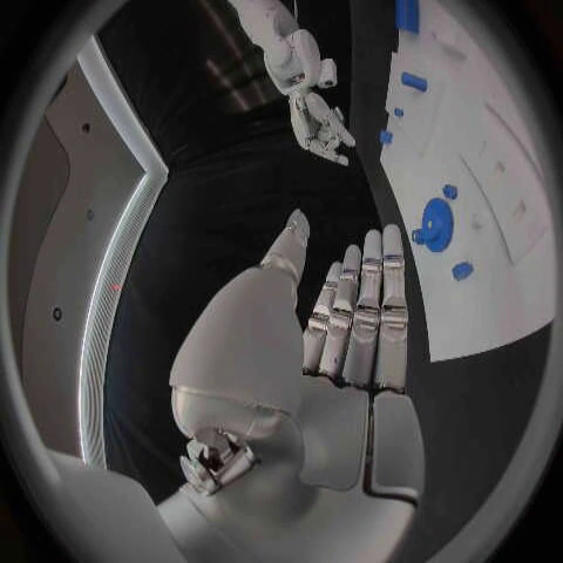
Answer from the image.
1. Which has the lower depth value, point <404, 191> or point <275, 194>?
Point <404, 191>.
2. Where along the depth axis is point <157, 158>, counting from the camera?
131.9 centimeters.
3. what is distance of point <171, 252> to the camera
98.5 centimeters.
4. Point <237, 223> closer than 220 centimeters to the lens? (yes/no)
Yes.
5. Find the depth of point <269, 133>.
132.1 centimeters.
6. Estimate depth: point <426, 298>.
18.1 centimeters.
